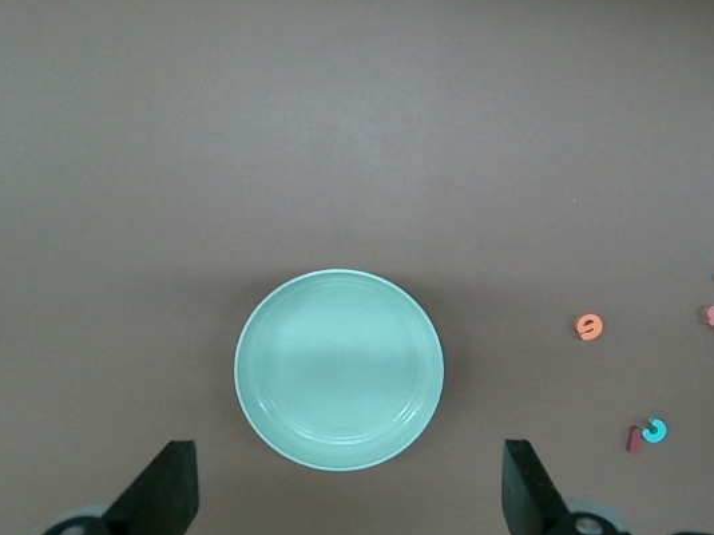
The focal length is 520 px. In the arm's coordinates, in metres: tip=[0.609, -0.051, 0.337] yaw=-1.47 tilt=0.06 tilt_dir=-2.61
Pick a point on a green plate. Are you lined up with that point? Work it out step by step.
Green plate: at (340, 369)
Where the gripper would land: (364, 274)
Error right in the picture ≈ -0.028 m
Error up in the picture ≈ -0.099 m
Picture right, in the arm's axes = (cos(yaw), sin(yaw)) = (cos(-1.47), sin(-1.47)) = (0.101, -0.995)
Picture up, in the arm's axes = (-sin(yaw), cos(yaw)) = (0.995, 0.101)
Move = error right * picture right + error up * picture up = -0.028 * (0.101, -0.995) + (-0.099) * (0.995, 0.101) = (-0.101, 0.018) m
Goal = tip + move = (0.609, -0.051) + (-0.101, 0.018) = (0.508, -0.033) m
Length of the move = sqrt((-0.101)^2 + 0.018^2) = 0.103 m
Lined up (within 0.02 m)? 0.103 >= 0.02, so no
